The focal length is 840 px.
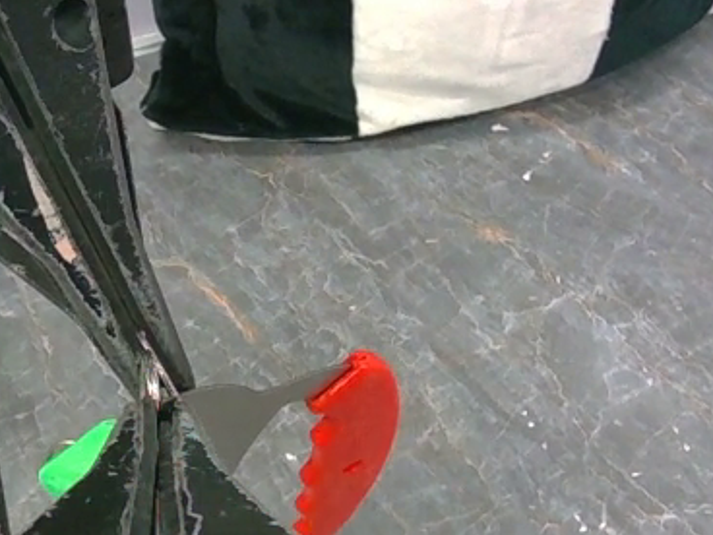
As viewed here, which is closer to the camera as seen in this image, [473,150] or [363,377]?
[363,377]

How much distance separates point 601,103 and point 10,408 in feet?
1.475

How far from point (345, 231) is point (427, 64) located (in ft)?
0.383

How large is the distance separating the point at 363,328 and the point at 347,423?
299 mm

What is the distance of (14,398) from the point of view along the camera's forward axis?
0.472 m

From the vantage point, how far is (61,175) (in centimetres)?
15.0

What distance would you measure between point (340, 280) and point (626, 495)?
0.198 m

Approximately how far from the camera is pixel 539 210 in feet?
1.892

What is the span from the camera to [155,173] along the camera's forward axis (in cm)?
58.6

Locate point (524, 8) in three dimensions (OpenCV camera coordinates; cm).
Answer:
(9.5, -15.4, 54.5)

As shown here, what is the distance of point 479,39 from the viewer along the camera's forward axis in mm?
556

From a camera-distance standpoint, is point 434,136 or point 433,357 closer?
point 433,357

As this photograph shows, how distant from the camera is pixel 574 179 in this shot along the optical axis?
59.5 cm

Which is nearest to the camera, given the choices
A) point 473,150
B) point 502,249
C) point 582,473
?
point 582,473

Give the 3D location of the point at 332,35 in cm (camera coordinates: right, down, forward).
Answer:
(-1.8, -14.6, 54.9)

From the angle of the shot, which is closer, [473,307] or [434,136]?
[473,307]

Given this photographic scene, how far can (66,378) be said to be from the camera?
48.2 cm

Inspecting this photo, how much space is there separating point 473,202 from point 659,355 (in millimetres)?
146

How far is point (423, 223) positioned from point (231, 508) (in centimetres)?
48.2

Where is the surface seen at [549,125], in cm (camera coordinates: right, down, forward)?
(12.6, -9.6, 62.4)

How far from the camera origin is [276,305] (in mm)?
522

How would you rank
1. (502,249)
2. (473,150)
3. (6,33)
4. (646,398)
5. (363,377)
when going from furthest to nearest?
1. (473,150)
2. (502,249)
3. (646,398)
4. (363,377)
5. (6,33)

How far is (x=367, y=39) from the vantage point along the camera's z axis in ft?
1.801
